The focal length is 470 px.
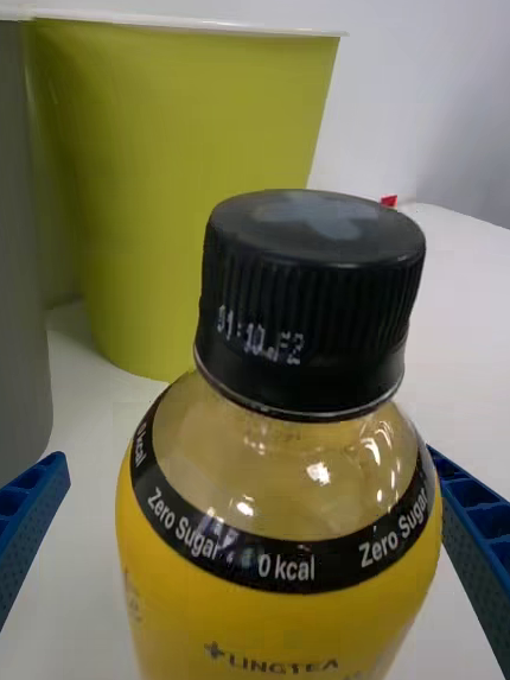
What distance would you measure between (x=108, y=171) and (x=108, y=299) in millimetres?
95

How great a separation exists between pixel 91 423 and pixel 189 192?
16.5cm

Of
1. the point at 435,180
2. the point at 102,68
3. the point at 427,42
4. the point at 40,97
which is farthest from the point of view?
the point at 435,180

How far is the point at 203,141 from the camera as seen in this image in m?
0.246

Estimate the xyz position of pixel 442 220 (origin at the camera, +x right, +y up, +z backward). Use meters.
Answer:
(0.284, 0.182, -0.705)

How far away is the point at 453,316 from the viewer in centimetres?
46.5

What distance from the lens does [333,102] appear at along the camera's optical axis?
0.551 metres

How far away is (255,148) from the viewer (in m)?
0.259

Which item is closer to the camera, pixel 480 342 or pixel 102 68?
pixel 102 68

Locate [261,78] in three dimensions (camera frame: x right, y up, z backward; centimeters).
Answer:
(0.3, 13.4, -23.5)

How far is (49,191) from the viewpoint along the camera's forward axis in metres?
0.365

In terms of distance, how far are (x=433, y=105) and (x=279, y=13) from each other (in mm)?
318

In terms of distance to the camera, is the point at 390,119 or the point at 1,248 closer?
the point at 1,248

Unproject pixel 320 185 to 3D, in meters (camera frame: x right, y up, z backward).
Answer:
(0.087, 0.205, -0.614)

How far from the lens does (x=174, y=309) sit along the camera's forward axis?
0.313 meters

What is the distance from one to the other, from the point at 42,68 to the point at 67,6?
14.2 cm

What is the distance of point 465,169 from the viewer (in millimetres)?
793

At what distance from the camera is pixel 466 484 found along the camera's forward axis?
126 mm

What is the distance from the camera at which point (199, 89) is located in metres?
0.229

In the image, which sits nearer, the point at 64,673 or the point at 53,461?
the point at 53,461

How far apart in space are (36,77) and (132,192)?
0.258 feet

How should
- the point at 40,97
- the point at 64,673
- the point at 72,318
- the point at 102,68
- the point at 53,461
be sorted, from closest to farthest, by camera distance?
the point at 53,461
the point at 64,673
the point at 102,68
the point at 40,97
the point at 72,318

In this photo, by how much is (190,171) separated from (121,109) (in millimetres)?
46
